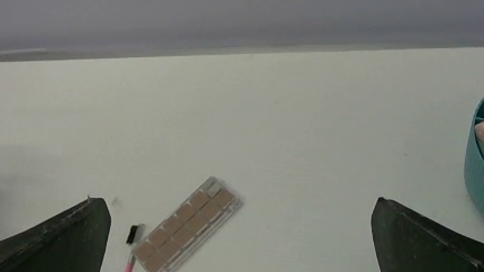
Input: i wonder if the palette at pixel 182,232 is wider than 11 cm
Output: No
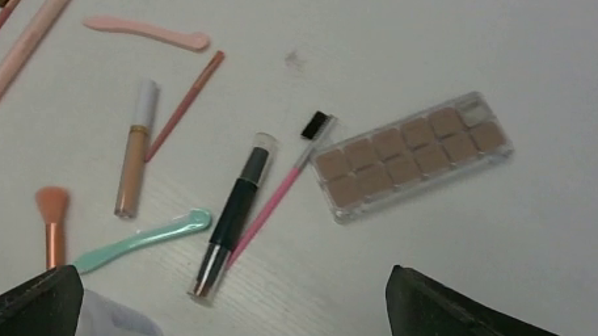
Input: i wonder if the brown-pink palette at pixel 370,171 is wider than 2 cm
Output: Yes
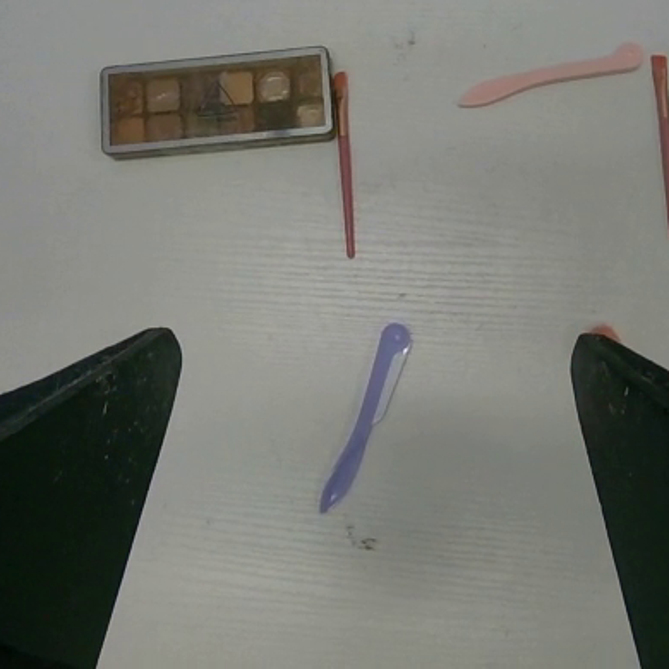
Input: i wonder if the small brown palette at pixel 266,98 is wider than 3 cm
Output: Yes
